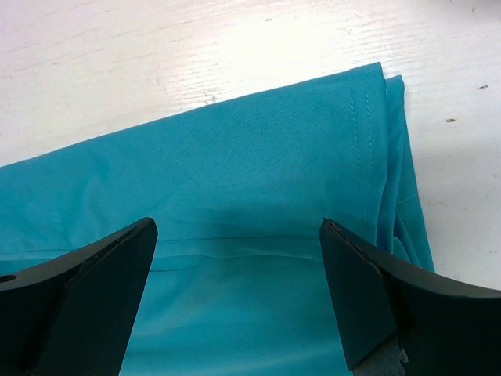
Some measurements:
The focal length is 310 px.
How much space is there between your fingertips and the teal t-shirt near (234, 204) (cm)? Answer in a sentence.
The fingertips are 5.8 centimeters from the teal t-shirt near (234, 204).
